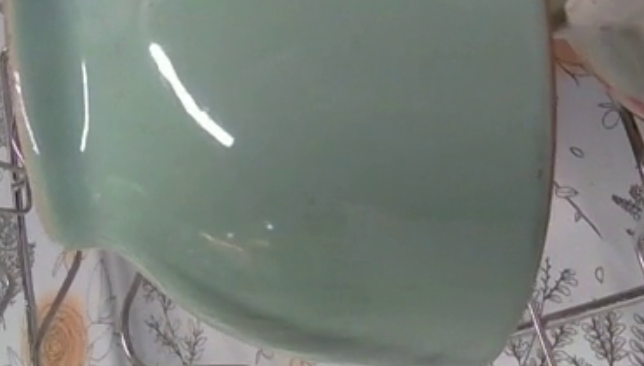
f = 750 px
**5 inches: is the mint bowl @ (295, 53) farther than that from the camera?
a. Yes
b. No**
b

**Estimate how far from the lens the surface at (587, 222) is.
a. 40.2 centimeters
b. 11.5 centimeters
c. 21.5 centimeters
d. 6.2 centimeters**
c

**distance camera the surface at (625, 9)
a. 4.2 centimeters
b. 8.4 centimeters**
b

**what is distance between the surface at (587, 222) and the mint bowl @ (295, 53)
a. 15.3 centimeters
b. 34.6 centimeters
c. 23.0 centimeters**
a

